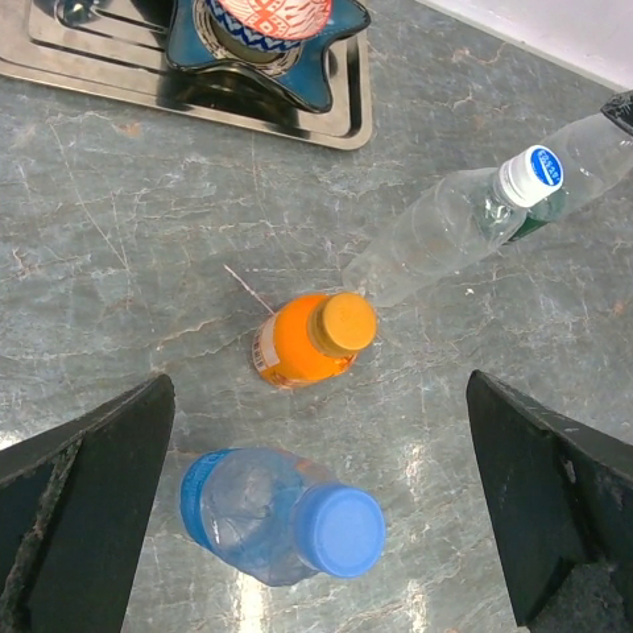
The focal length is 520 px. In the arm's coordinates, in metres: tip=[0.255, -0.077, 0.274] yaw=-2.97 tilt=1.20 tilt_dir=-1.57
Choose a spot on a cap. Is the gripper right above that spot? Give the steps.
Cap: pixel (336, 520)
Where the gripper would land: (176, 436)
Offset right in the picture ~ 0.028 m
Offset up in the picture ~ -0.042 m
Picture right, in the arm's axes = (cos(yaw), sin(yaw)) = (cos(-2.97), sin(-2.97)) = (-0.985, -0.171)
Picture up, in the arm's axes = (-sin(yaw), cos(yaw)) = (0.171, -0.985)
Move = offset right * picture right + offset up * picture up = 0.028 * (-0.985, -0.171) + (-0.042) * (0.171, -0.985) = (-0.035, 0.037) m
Target = tip + move = (0.255, -0.077) + (-0.035, 0.037) = (0.220, -0.040) m
Distance to move = sqrt((-0.035)**2 + 0.037**2) = 0.051 m
Lined up (within 0.02 m)? 0.051 >= 0.02, so no
